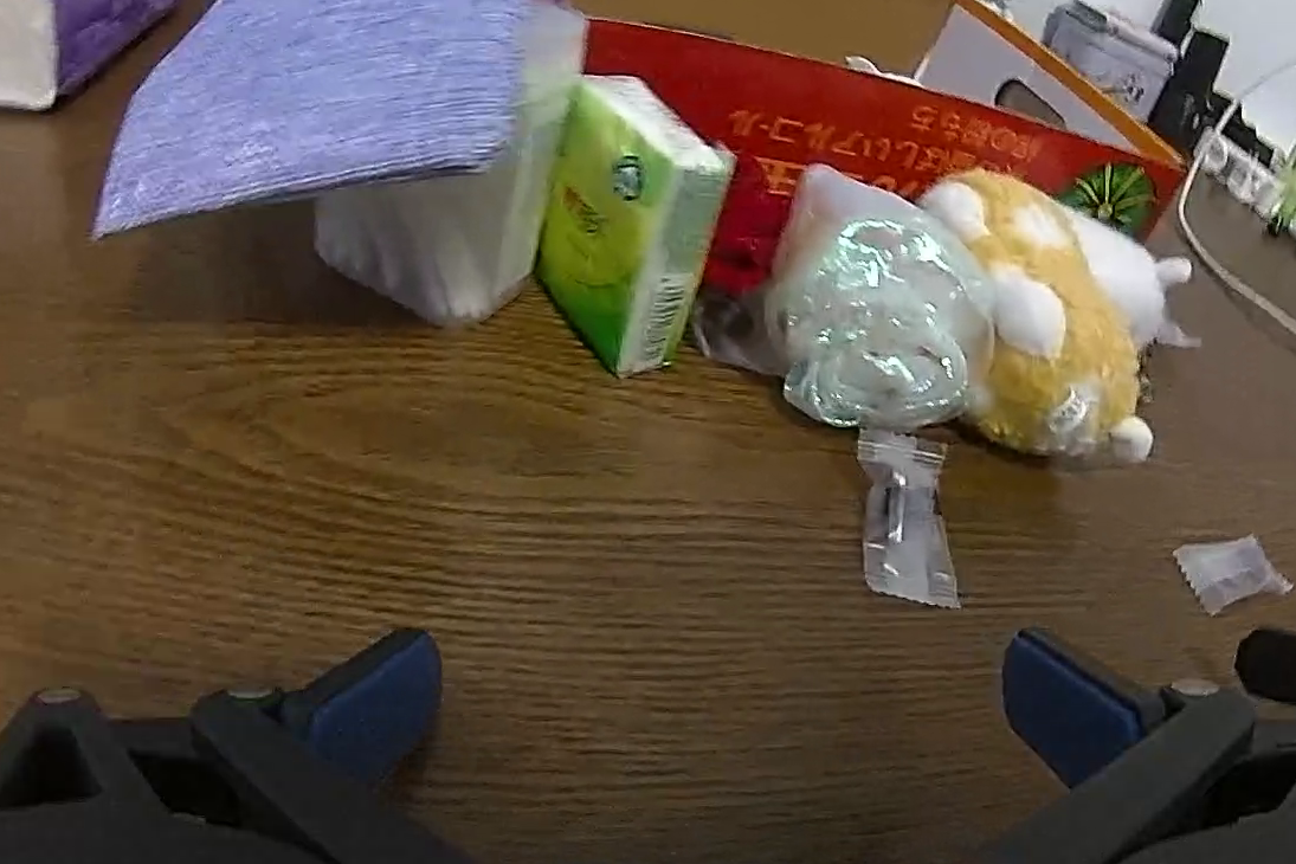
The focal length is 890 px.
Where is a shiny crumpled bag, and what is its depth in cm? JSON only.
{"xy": [877, 326], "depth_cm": 21.7}
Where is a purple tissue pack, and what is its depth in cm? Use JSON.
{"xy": [31, 6], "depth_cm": 22.0}
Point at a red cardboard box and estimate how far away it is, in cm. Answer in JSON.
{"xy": [919, 124], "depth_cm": 28.6}
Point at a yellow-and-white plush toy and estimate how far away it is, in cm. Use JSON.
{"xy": [1049, 314], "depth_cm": 22.3}
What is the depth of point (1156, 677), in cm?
20.3
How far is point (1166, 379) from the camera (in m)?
0.33
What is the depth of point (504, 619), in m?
0.17
